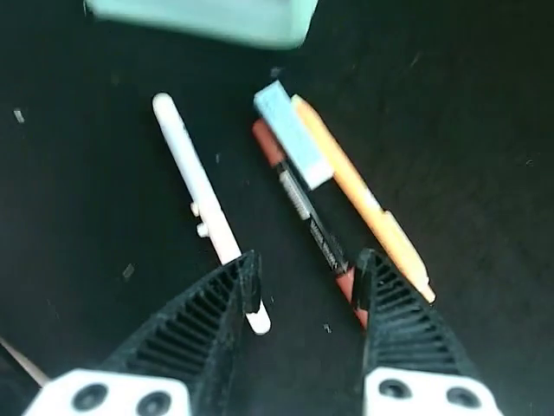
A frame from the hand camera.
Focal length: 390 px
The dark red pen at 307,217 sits 25 cm from the camera.
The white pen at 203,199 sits 24 cm from the camera.
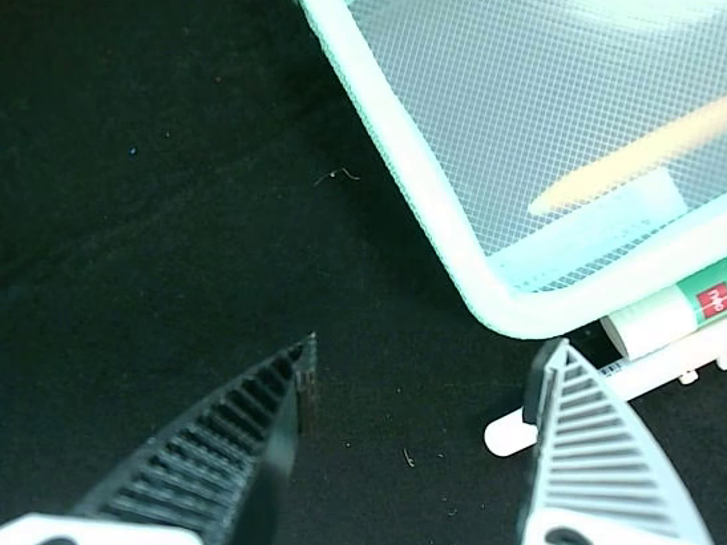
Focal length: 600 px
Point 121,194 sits 20 cm from the camera.
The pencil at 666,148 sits 18 cm from the camera.
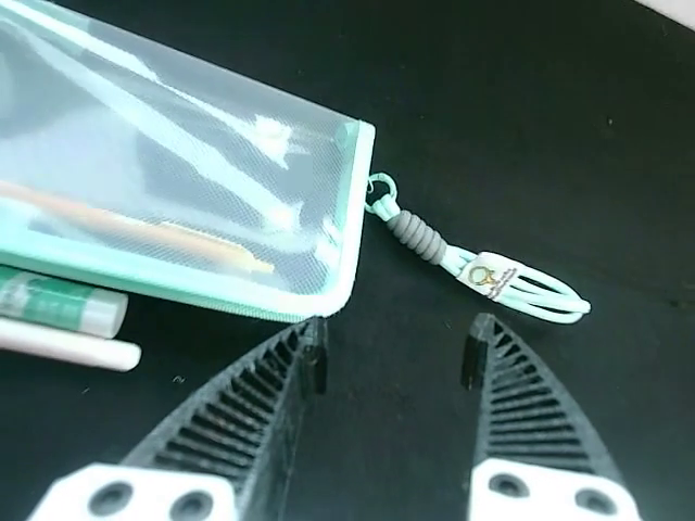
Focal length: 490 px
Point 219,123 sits 28 cm from the camera.
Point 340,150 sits 29 cm from the camera.
